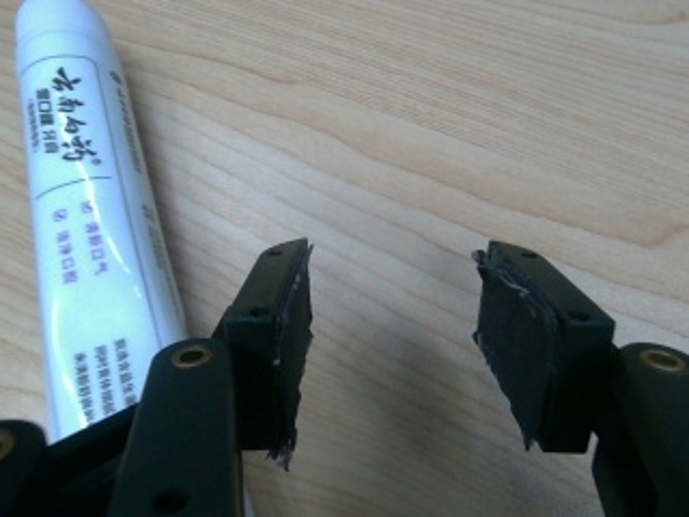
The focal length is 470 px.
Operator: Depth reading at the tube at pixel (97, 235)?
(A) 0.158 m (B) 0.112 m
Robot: (B) 0.112 m
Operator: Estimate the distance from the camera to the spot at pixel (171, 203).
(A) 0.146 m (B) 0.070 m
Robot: (A) 0.146 m
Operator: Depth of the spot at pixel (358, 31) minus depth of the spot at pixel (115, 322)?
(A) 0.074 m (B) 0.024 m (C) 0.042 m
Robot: (A) 0.074 m
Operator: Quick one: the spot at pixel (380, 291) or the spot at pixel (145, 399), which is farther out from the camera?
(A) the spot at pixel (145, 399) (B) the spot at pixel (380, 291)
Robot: (B) the spot at pixel (380, 291)
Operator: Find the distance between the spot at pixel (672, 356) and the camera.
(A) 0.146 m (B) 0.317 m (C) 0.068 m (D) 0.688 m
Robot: (C) 0.068 m
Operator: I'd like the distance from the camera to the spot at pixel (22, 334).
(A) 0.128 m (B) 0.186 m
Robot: (A) 0.128 m
